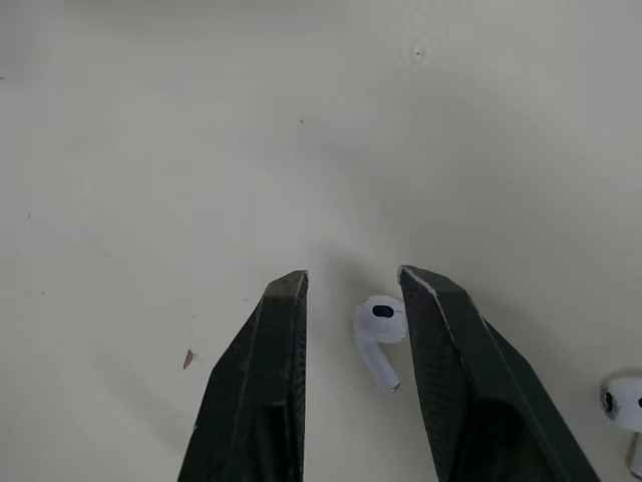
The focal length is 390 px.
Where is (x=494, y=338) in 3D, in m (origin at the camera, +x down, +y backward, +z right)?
(0.017, -0.068, 0.030)

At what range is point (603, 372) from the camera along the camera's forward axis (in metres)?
0.118

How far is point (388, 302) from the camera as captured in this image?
4.92 inches

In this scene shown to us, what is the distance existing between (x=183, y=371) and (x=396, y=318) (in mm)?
80

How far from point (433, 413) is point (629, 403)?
7.9 centimetres

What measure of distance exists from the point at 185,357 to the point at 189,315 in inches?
0.61

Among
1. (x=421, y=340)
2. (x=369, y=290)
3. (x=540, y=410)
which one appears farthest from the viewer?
(x=369, y=290)

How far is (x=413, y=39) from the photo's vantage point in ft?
0.453

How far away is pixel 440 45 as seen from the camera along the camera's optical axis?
0.452 ft

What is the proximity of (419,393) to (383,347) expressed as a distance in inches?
1.36

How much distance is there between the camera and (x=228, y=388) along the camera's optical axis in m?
0.062

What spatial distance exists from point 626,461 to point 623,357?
30mm

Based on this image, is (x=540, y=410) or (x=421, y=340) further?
(x=421, y=340)

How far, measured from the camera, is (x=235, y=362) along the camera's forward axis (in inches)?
2.60

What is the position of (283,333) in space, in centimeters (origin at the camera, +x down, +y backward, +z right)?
(1.6, -6.9, -0.7)

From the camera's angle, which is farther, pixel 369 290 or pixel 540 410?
pixel 369 290

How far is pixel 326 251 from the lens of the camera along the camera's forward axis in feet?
0.439

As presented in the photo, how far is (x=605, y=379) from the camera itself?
118mm

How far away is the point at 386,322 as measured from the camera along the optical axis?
12.2 cm

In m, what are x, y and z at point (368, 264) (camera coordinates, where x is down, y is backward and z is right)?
(0.008, -0.131, 0.015)

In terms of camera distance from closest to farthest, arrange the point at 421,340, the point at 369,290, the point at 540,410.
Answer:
the point at 540,410 → the point at 421,340 → the point at 369,290
